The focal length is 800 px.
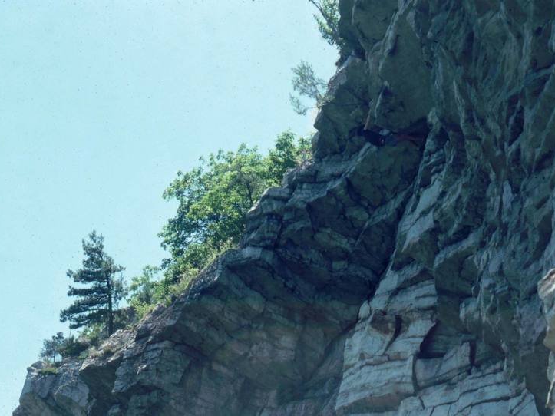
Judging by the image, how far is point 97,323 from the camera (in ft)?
143

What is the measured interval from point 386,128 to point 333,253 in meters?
5.25

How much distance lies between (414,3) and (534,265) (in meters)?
10.3

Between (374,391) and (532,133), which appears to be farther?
(374,391)

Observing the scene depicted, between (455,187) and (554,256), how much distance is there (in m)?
8.58

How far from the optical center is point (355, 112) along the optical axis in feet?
105

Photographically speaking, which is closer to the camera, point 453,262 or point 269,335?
point 453,262

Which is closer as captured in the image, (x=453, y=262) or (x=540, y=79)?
(x=540, y=79)

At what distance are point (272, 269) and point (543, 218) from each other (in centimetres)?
1518

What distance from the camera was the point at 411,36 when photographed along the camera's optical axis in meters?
25.9

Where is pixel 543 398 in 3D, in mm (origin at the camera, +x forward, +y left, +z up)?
(17975, -6033, -4321)

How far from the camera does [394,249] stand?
29.5m

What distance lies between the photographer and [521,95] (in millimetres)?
18028

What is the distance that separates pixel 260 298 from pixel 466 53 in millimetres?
13800

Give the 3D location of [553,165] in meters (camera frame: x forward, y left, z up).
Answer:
(16.65, -5.80, 0.89)

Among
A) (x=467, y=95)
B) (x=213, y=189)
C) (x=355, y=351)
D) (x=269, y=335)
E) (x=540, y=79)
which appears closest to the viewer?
(x=540, y=79)

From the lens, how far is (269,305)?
31162 mm

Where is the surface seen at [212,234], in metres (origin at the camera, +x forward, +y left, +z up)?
(47.55, 3.89, -1.58)

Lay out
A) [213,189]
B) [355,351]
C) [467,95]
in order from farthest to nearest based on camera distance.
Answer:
[213,189]
[355,351]
[467,95]

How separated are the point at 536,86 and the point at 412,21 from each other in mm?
8238

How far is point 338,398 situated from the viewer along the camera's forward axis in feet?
84.6

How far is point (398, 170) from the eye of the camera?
2973cm

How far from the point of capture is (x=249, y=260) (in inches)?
1214
